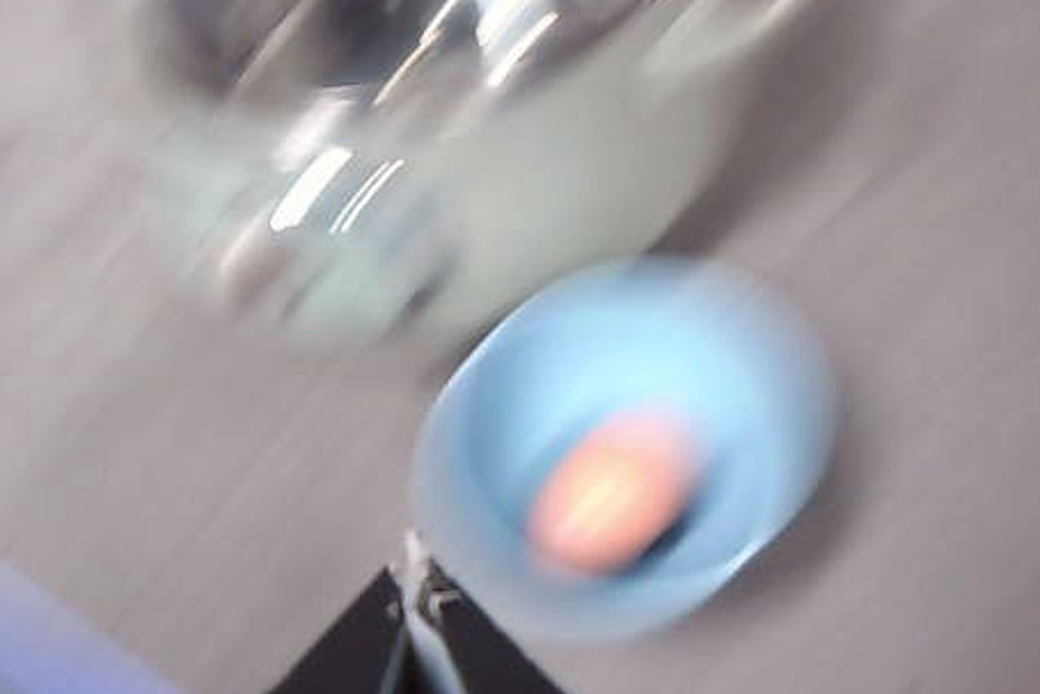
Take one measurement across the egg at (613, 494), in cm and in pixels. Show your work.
Real size ≈ 4.2 cm
Opposite edges: (568, 454), (660, 536)
Size in pixels = √((660 - 568)² + (536 - 454)²) = 123 px
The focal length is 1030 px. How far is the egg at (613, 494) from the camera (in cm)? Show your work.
Depth = focal length × real size / size in pixels = 1030 × 4.2 / 123 = 35.2 cm
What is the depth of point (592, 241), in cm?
38.1
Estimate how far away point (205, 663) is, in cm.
39.0
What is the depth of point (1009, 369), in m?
0.381
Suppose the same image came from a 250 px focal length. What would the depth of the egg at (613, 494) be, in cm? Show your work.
Depth = focal length × real size / size in pixels = 250 × 4.2 / 123 = 8.5 cm
